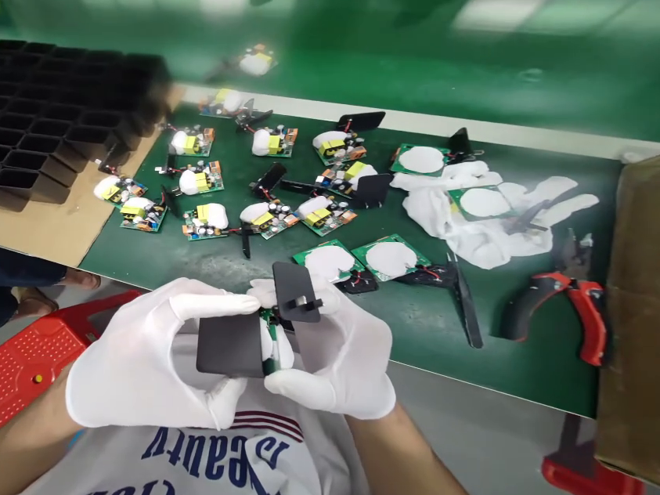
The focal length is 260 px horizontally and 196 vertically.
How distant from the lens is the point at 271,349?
16.5cm

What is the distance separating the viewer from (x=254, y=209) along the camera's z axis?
28.5cm

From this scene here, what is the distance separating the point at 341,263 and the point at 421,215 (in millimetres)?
123

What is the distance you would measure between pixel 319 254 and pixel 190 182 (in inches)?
7.20

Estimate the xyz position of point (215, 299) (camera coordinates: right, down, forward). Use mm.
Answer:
(-64, 43, 147)

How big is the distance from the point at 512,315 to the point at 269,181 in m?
0.29

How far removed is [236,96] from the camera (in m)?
0.32

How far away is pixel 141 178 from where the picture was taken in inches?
10.85

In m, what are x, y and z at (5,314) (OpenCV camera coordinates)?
(-0.942, 0.289, 0.493)

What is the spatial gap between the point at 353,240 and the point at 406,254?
0.179ft

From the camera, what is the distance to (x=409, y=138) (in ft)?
1.28

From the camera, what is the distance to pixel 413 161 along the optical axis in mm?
352

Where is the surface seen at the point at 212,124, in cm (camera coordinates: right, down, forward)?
(-15.0, -22.8, 32.2)

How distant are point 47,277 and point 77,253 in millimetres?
605

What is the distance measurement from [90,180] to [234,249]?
236 millimetres

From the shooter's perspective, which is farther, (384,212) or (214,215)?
(384,212)

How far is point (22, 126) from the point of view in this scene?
0.19 metres

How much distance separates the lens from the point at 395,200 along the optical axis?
0.36 meters

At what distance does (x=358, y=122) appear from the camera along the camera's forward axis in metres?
0.38

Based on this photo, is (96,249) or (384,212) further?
(384,212)
